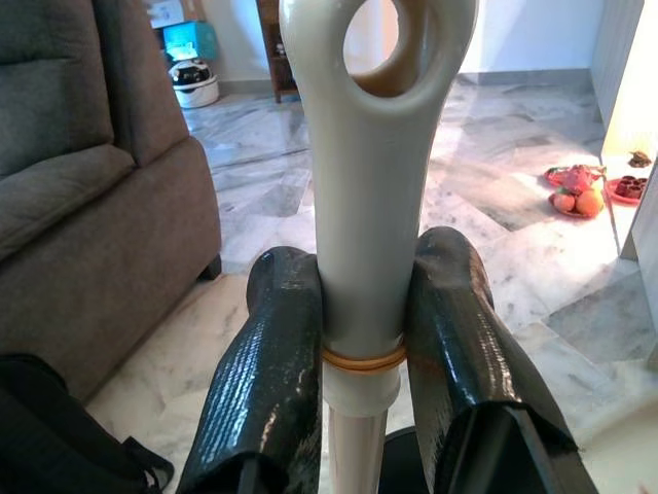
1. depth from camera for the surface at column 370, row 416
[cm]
11.4
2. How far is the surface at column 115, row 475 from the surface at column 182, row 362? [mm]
330
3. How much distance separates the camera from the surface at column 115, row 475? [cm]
75.8
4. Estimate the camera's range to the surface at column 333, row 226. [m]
0.078
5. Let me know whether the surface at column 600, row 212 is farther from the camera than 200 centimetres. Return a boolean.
False
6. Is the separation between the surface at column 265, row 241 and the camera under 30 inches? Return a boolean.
False
